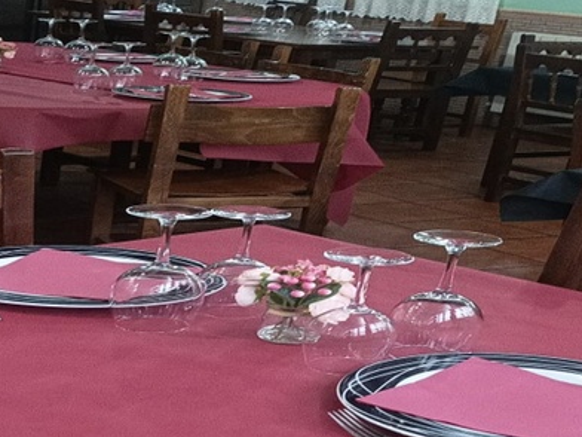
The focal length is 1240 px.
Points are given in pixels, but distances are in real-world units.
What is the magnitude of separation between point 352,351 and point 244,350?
119 millimetres

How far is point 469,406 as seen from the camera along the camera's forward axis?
1.17 metres

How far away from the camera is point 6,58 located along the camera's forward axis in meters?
4.19

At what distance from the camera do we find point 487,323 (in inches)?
60.6

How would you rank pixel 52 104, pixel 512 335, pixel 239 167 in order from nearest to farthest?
pixel 512 335, pixel 52 104, pixel 239 167

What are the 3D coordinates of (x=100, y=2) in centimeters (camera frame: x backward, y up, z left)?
(-644, 112, 99)

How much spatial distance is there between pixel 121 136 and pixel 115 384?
7.22 ft

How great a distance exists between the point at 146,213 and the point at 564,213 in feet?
6.38

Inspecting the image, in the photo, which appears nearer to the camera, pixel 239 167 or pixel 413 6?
pixel 239 167

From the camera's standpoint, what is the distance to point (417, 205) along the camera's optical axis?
600cm

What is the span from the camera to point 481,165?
7.62m

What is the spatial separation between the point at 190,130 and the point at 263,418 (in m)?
1.81

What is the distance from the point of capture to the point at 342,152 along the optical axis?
3205 mm

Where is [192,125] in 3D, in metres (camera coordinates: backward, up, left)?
(-2.88, 0.22, 0.23)

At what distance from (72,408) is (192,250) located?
0.66 m

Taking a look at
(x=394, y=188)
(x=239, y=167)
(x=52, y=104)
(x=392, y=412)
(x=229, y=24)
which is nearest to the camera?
(x=392, y=412)

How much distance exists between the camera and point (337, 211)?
4208 millimetres

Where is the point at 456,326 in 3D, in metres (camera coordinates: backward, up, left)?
(-1.43, -0.12, -0.19)

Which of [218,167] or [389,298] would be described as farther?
[218,167]

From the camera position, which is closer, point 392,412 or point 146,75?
point 392,412

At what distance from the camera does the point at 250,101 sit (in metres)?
3.76

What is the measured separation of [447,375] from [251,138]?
1.76m

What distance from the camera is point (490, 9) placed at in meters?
9.49
